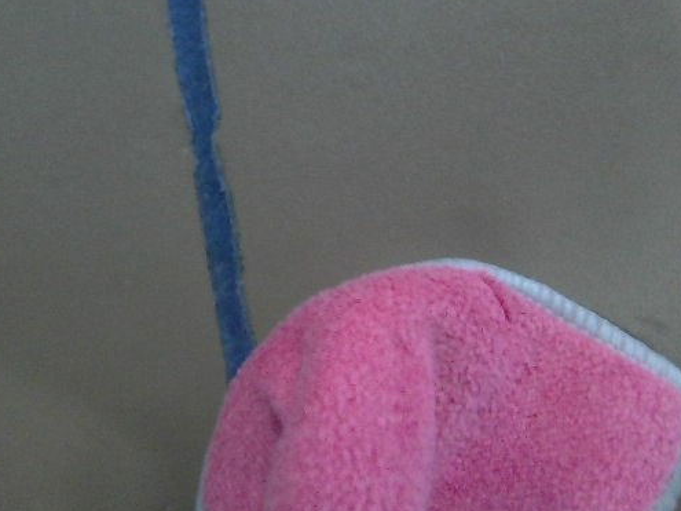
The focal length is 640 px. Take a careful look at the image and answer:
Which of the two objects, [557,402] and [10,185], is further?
[10,185]

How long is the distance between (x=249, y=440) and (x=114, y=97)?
92 millimetres

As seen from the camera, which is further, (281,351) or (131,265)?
(131,265)

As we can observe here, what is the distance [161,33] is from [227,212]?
0.158ft

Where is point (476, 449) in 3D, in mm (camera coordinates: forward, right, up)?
(137, 28, -41)

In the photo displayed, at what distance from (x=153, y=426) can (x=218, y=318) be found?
0.037 m

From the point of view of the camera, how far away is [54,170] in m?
0.165

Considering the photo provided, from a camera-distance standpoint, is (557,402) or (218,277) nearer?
(557,402)

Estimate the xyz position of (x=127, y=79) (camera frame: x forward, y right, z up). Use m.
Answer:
(0.159, -0.055, 0.045)

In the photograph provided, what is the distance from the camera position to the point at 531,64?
0.153 m

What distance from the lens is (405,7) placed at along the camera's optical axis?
0.498 feet

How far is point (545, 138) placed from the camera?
15.6 cm

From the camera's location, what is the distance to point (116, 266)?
170mm

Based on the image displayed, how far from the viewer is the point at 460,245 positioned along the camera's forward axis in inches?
6.40

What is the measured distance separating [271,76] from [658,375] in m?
0.116

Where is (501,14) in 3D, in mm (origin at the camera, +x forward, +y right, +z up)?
(151, 38, 57)

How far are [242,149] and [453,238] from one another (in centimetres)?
5.8

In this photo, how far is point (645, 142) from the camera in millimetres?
155

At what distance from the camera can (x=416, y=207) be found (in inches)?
6.36

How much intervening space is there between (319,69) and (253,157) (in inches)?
1.09

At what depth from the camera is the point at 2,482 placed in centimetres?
18.5
